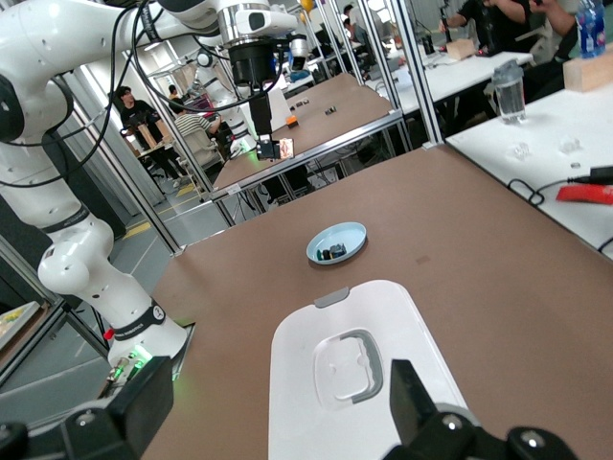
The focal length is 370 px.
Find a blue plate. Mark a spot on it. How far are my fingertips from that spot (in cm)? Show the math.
Where the fingertips would meet: at (284, 366), depth ≈ 16.4 cm
Blue plate: at (350, 234), depth ≈ 108.6 cm
Ahead = object depth − fingertip depth = 108.6 − 16.4 = 92.2 cm
Right of the fingertips ≈ 13.1 cm
Down from the fingertips ≈ -5.2 cm
Distance = √(ahead² + right² + down²) = √(92.2² + 13.1² + (-5.2)²) = 93.3 cm
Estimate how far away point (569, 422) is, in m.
0.481
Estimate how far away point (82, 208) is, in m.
0.795
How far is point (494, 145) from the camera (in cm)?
121.5
